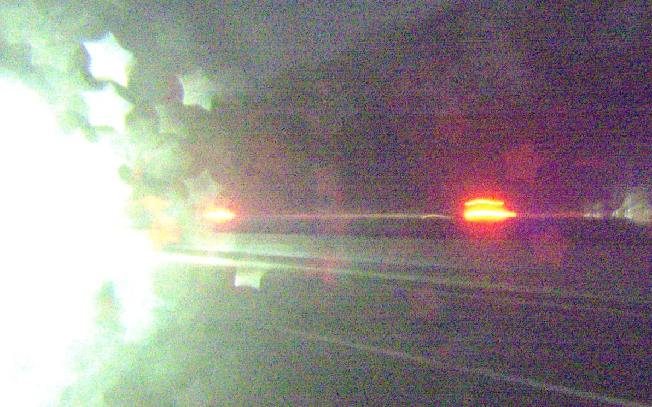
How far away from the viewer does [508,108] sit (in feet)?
184

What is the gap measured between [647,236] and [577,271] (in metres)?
1.27

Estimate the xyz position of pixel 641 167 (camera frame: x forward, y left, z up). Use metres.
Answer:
(34.70, -20.75, 2.28)

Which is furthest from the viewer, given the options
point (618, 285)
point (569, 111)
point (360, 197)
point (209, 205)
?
point (209, 205)

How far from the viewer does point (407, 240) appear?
1236 cm

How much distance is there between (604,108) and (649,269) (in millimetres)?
46177

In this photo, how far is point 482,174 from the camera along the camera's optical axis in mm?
42562

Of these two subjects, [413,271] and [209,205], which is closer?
[413,271]

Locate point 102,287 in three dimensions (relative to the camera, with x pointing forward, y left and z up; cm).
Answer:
(1180, 469, -173)

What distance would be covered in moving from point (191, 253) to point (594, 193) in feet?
96.8

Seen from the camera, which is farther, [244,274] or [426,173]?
[426,173]

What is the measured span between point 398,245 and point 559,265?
3.79m

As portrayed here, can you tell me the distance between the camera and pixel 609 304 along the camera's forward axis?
898 cm

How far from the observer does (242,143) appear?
79.7 metres

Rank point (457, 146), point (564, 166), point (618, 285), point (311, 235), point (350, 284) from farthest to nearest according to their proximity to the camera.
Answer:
point (457, 146) → point (564, 166) → point (311, 235) → point (350, 284) → point (618, 285)

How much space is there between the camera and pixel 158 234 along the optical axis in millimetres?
20966

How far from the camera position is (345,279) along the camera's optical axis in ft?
42.9

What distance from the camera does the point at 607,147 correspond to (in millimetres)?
42512

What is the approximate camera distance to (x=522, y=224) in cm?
1210

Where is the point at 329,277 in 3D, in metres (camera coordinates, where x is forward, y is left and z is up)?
(13.35, -0.09, -1.77)

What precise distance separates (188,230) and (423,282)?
13338 millimetres

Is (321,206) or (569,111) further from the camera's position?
(321,206)

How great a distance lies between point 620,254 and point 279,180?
188ft
